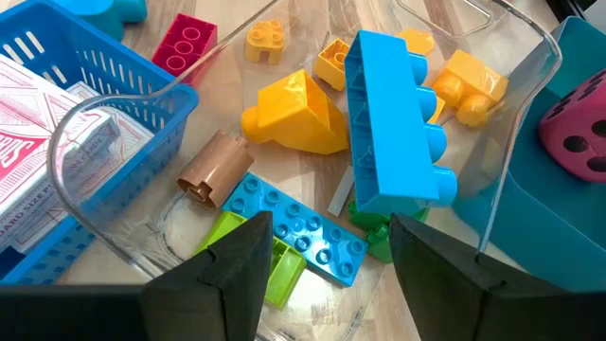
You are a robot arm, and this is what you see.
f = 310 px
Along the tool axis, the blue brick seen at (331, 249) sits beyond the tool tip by 0.075 m.
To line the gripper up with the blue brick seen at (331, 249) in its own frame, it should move 0.008 m to the right and 0.062 m down.
